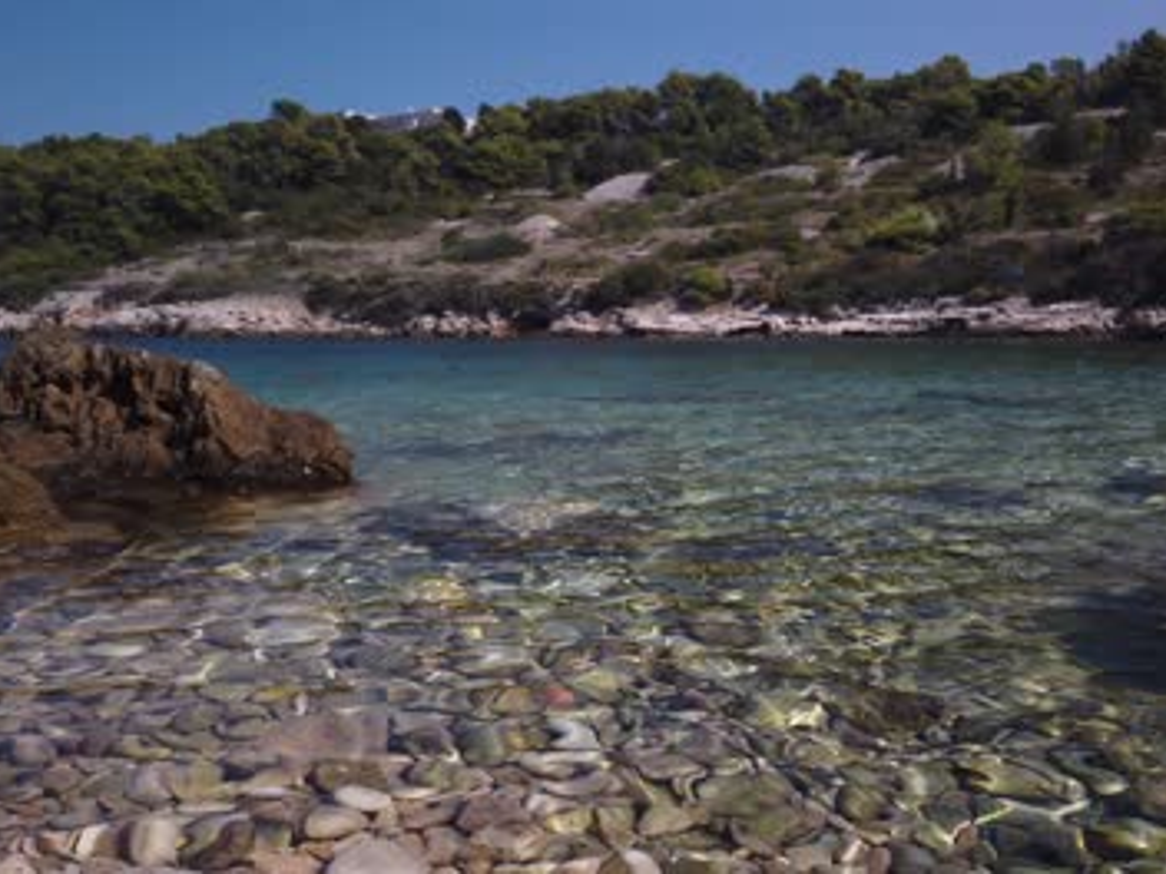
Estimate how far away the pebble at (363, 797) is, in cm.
391.2
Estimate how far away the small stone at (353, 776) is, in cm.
411.7
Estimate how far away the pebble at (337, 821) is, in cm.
372.5
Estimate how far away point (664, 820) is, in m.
3.809
